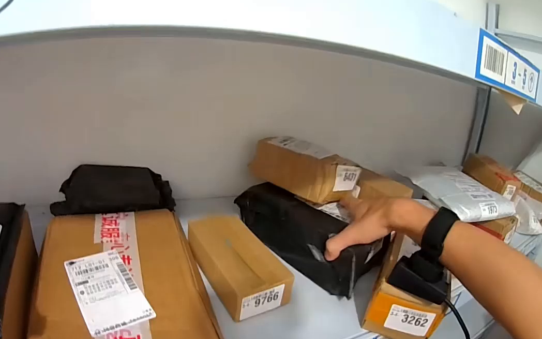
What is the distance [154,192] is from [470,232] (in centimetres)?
45.7

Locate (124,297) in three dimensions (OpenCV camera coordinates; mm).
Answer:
(-159, 144, 308)

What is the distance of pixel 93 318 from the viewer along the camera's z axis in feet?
0.885

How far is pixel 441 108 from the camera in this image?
0.825 m

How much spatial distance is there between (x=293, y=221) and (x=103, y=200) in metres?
0.293

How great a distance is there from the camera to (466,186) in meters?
0.529

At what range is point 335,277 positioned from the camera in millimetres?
410

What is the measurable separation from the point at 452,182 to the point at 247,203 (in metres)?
0.394

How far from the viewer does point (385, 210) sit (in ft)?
1.140

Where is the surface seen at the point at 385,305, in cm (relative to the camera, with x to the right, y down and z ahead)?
(13.8, 15.5, 33.0)

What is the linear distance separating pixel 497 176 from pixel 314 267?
1.680 ft

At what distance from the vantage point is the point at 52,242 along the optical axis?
35.9 cm

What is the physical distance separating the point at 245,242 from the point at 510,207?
0.515 m

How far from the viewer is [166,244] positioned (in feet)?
1.325

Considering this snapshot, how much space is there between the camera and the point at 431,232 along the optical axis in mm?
286

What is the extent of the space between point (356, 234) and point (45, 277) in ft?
1.268

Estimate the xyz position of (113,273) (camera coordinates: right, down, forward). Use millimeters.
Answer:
(-187, 127, 336)

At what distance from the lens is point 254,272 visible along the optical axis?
36.0 centimetres
